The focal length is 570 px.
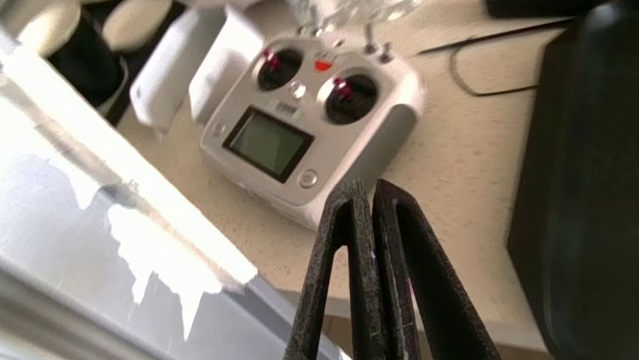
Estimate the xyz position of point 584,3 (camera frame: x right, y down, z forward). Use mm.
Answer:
(234, -155, 516)

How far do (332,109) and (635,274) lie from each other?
25.9cm

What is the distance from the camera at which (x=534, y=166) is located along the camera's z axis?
41.4 cm

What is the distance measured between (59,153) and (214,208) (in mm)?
335

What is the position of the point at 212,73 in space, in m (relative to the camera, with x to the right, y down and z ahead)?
(-0.110, -0.109, 0.595)

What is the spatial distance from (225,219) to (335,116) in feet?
0.471

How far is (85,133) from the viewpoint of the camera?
212 mm

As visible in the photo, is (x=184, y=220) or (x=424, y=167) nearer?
(x=184, y=220)

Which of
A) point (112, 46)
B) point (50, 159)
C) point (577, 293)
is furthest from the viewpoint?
point (112, 46)

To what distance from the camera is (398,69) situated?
1.587 feet

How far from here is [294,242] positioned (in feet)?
1.597

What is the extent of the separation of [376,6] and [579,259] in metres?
0.336

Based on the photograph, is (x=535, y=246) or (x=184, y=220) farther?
(x=535, y=246)

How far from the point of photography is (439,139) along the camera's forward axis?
0.498 metres

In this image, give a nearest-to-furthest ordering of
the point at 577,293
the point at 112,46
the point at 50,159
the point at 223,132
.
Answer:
the point at 50,159 → the point at 577,293 → the point at 223,132 → the point at 112,46

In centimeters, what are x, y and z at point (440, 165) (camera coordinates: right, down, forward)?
(10.0, -1.2, 48.0)

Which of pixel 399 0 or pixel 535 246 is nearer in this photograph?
pixel 535 246

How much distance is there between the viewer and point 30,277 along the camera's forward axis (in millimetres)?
208

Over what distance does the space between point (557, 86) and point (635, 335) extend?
208 mm

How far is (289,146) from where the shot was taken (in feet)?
1.600

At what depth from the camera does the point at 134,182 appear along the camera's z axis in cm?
23.1

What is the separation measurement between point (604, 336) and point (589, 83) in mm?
221

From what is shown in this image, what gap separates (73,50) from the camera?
0.656 metres
